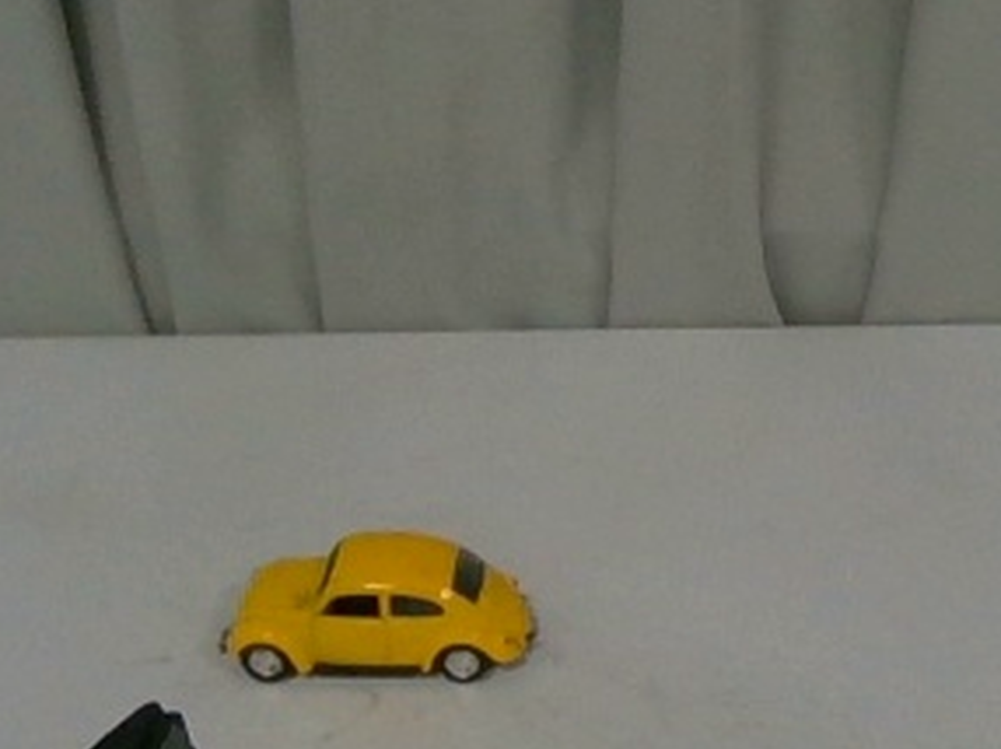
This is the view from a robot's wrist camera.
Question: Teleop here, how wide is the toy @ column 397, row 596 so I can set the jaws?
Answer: 4.6 cm

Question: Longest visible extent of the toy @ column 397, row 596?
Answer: 9.8 cm

